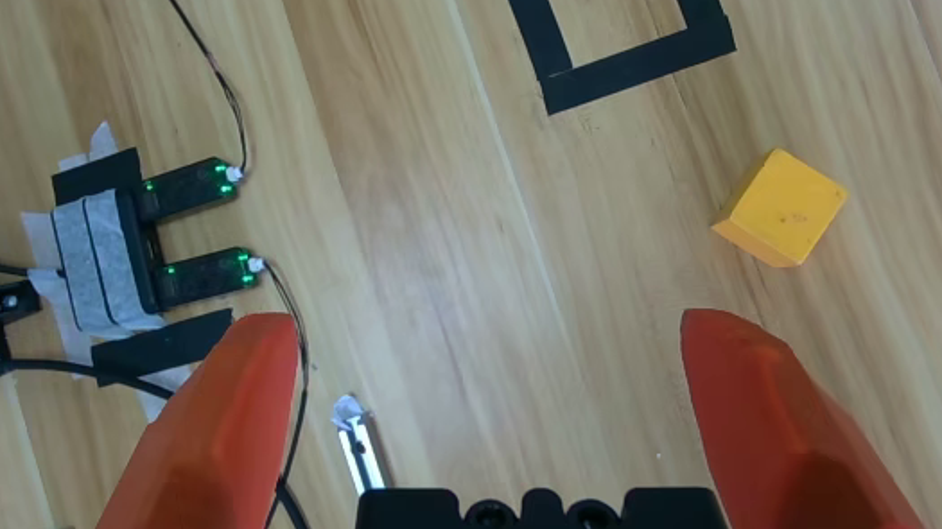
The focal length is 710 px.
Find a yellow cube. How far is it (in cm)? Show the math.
Position in the image: (783, 208)
Opposite edges: (742, 185), (819, 235)
Span in the image = √((819 - 742)² + (235 - 185)²) = 92 px
Actual span ≈ 4.1 cm
Depth = focal length · actual span / span in the image = 710 · 4.1 / 92 = 31.6 cm
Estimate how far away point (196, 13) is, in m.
0.401
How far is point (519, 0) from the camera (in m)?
0.377
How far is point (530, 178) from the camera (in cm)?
37.4
